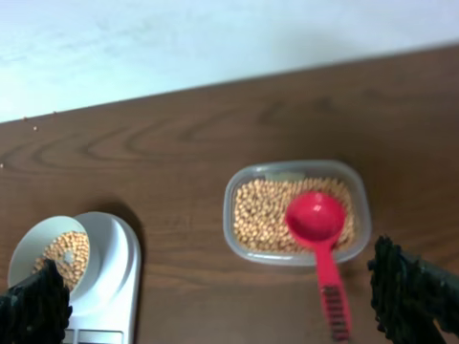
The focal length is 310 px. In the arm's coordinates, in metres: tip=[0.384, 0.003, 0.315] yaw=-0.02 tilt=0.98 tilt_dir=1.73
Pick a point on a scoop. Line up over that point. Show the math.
Scoop: at (316, 214)
Going straight down, the gripper lands at: (275, 333)
Gap right in the picture ≈ 0.063 m
Gap up in the picture ≈ 0.123 m
Picture right, in the arm's axes = (cos(yaw), sin(yaw)) = (cos(-0.02), sin(-0.02)) = (1.000, -0.020)
Picture up, in the arm's axes = (-sin(yaw), cos(yaw)) = (0.020, 1.000)
Move = gap right · picture right + gap up · picture up = 0.063 · (1.000, -0.020) + 0.123 · (0.020, 1.000) = (0.065, 0.122) m
Target = tip + move = (0.384, 0.003) + (0.065, 0.122) = (0.449, 0.125) m
Distance to move = √(0.065² + 0.122²) = 0.138 m
Lined up to begin with (within 0.02 m)? 0.138 ≥ 0.02, so no
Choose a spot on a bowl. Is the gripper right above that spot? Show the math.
Bowl: at (52, 227)
Going straight down, the gripper lands at: (275, 333)
Gap right in the picture ≈ -0.291 m
Gap up in the picture ≈ 0.128 m
Picture right, in the arm's axes = (cos(yaw), sin(yaw)) = (cos(-0.02), sin(-0.02)) = (1.000, -0.020)
Picture up, in the arm's axes = (-sin(yaw), cos(yaw)) = (0.020, 1.000)
Move = gap right · picture right + gap up · picture up = -0.291 · (1.000, -0.020) + 0.128 · (0.020, 1.000) = (-0.288, 0.134) m
Target = tip + move = (0.384, 0.003) + (-0.288, 0.134) = (0.096, 0.137) m
Distance to move = √((-0.288)² + 0.134²) = 0.318 m
Lined up (within 0.02 m)? 0.318 ≥ 0.02, so no
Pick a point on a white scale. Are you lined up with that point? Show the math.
White scale: at (102, 315)
Going straight down, the gripper lands at: (275, 333)
Gap right in the picture ≈ -0.220 m
Gap up in the picture ≈ 0.021 m
Picture right, in the arm's axes = (cos(yaw), sin(yaw)) = (cos(-0.02), sin(-0.02)) = (1.000, -0.020)
Picture up, in the arm's axes = (-sin(yaw), cos(yaw)) = (0.020, 1.000)
Move = gap right · picture right + gap up · picture up = -0.220 · (1.000, -0.020) + 0.021 · (0.020, 1.000) = (-0.220, 0.025) m
Target = tip + move = (0.384, 0.003) + (-0.220, 0.025) = (0.164, 0.028) m
Distance to move = √((-0.220)² + 0.025²) = 0.221 m
Lined up (within 0.02 m)? 0.221 ≥ 0.02, so no
